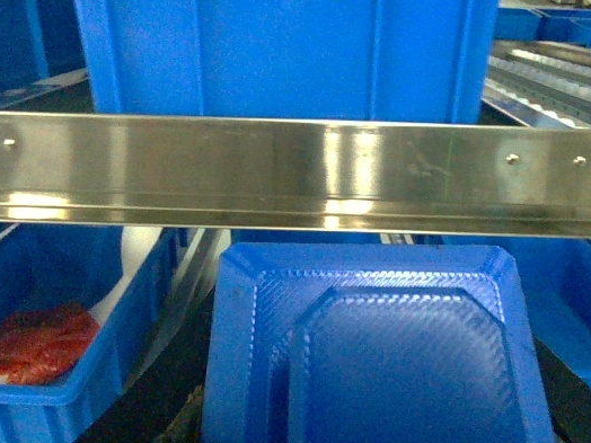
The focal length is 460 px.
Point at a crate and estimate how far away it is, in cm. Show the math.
Pixel: (221, 9)
Edge pixels: (76, 5), (494, 16)
Size in pixels = √((494 - 76)² + (16 - 5)²) = 418 px
Actual size ≈ 30.1 cm
Distance from the camera = focal length × actual size / size in pixels = 460 × 30.1 / 418 = 33.1 cm
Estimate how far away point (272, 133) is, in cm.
35.3
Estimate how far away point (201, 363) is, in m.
0.066
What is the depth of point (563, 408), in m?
0.063
